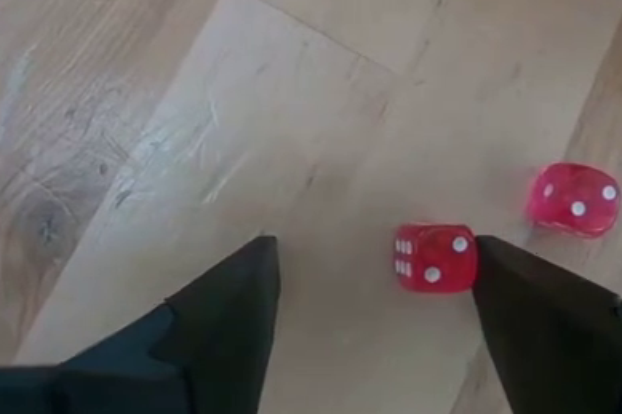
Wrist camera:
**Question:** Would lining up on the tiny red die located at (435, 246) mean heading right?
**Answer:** yes

